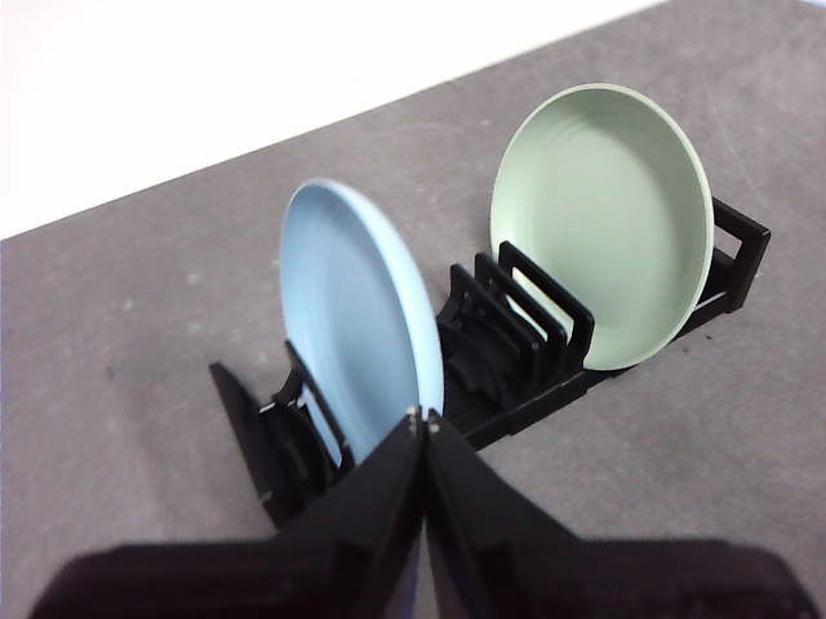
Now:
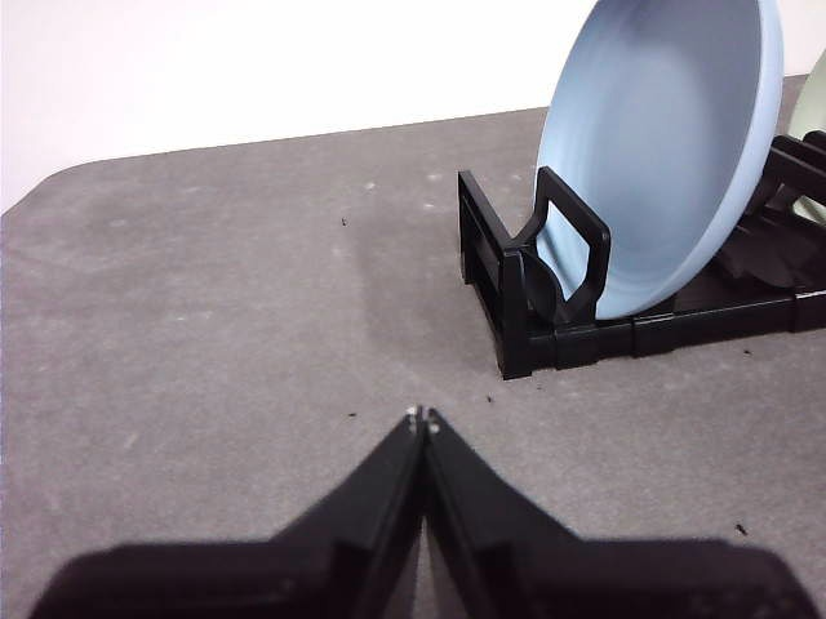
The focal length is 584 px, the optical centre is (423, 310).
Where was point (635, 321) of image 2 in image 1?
hidden
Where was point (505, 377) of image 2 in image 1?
hidden
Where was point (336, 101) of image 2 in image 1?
[61, 182]
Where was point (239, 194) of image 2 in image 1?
out of view
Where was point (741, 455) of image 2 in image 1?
hidden
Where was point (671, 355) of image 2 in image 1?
hidden
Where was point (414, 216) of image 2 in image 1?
[183, 345]
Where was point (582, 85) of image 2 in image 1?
[303, 254]
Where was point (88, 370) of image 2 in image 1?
out of view
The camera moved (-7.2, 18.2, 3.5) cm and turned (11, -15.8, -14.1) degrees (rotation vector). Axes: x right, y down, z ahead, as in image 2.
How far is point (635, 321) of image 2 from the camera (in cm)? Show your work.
Match in image 1: hidden, so can't triangulate
Estimated depth ~ 31.8 cm
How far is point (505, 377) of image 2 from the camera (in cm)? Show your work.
Match in image 1: hidden, so can't triangulate
Estimated depth ~ 32.1 cm
